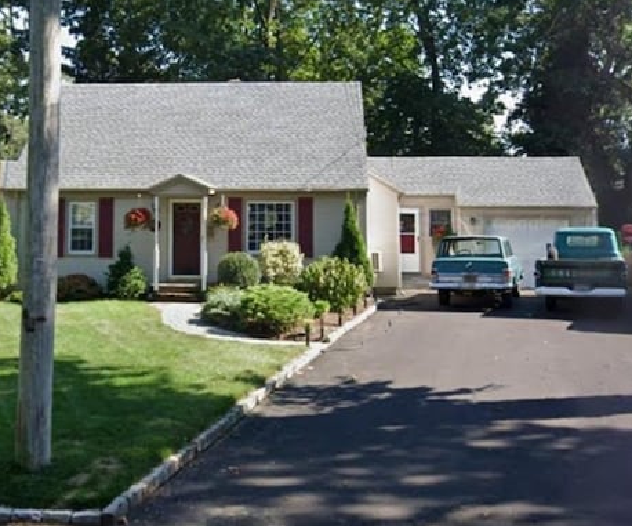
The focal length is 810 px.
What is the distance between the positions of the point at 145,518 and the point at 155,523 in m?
0.14

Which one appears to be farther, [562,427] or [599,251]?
[599,251]

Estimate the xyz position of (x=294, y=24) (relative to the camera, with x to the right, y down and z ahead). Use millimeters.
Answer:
(-1117, -12501, 41762)

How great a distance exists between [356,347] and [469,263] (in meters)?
6.58

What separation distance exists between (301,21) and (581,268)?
27.3m

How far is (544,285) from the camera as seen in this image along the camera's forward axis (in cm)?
1865

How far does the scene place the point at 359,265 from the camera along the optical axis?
2084 centimetres

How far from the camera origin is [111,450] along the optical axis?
728 centimetres

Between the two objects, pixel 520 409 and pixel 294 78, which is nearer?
pixel 520 409

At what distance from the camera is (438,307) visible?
20491mm

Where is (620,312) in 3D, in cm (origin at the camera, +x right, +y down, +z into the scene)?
(701, 113, 1901)

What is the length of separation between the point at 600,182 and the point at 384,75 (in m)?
11.9

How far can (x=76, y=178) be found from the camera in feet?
71.5

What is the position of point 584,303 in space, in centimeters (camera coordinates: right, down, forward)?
(694, 102, 2129)

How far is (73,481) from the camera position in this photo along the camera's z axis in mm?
6448

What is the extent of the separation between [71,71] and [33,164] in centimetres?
3522

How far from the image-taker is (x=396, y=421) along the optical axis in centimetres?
894

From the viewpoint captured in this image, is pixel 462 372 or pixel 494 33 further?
pixel 494 33

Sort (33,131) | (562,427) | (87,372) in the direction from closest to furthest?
(33,131)
(562,427)
(87,372)

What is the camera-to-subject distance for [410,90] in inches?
1590

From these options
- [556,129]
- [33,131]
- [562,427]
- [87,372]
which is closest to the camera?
[33,131]

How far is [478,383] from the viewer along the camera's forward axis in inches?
438

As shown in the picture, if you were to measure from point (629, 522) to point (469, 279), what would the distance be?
1409cm
